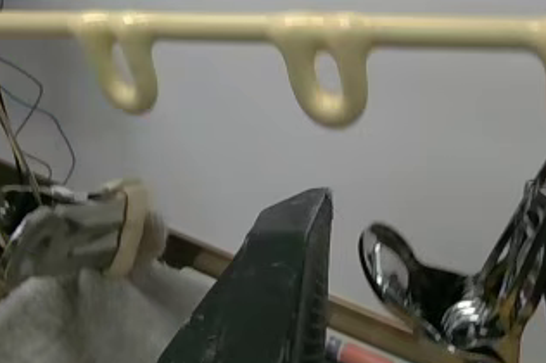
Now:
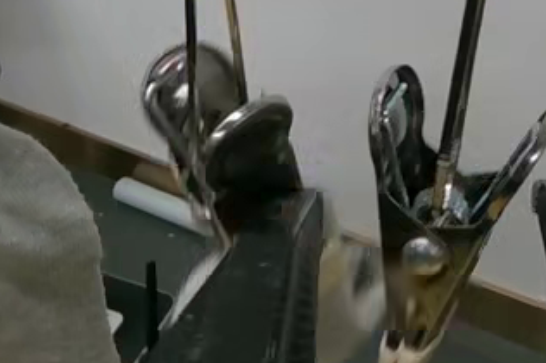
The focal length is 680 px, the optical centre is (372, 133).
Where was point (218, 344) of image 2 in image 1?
on the gripper
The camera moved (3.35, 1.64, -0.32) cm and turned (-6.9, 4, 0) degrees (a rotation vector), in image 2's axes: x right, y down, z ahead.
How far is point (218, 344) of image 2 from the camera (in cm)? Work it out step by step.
Match in image 1: it moves with the camera, so can't triangulate
Depth ≈ 6.6 cm
